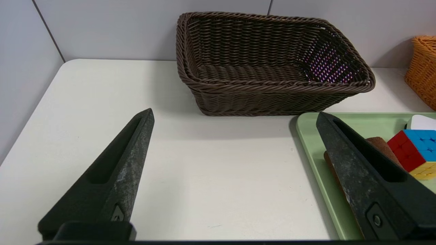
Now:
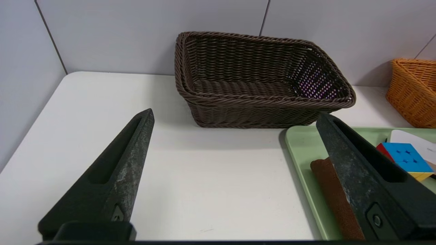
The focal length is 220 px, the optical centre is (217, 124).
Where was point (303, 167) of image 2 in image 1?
[316, 157]
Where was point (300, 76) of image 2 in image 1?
[312, 59]
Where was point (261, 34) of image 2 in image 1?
[269, 13]
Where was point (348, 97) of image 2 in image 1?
[367, 80]
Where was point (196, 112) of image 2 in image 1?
[201, 100]
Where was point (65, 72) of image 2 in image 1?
[62, 60]
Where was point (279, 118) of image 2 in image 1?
[290, 105]
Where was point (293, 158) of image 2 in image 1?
[305, 147]
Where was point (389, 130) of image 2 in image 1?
[410, 115]
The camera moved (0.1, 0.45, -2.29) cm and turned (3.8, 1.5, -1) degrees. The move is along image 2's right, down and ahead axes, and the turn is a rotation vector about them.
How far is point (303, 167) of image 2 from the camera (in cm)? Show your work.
Match in image 1: (316, 157)
Lens distortion: small
Corrected for the turn = (316, 157) rotated by (-3.8, -1.5, 1) degrees = (310, 173)
Disparity in x = 310 - 303 = 7 px, too small to triangulate
Depth by eye ≈ 36.3 cm
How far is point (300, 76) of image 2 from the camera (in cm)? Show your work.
Match in image 1: (312, 59)
Lens distortion: small
Corrected for the turn = (312, 59) rotated by (-3.8, -1.5, 1) degrees = (305, 77)
Disparity in x = 305 - 300 = 5 px, too small to triangulate
Depth by eye ≈ 48.7 cm
